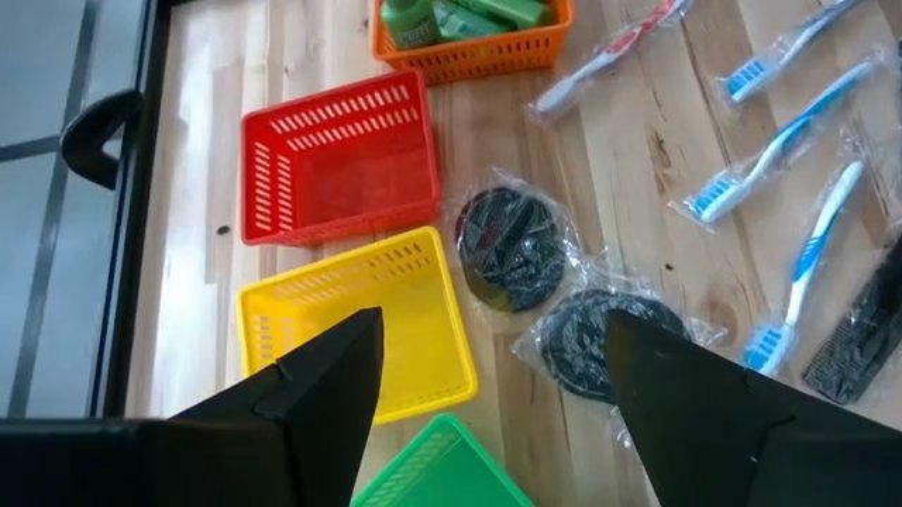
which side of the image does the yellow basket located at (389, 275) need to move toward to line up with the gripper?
right

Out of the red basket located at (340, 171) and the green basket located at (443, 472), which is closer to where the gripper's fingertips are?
green basket

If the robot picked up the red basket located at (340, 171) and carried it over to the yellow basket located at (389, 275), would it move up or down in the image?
down

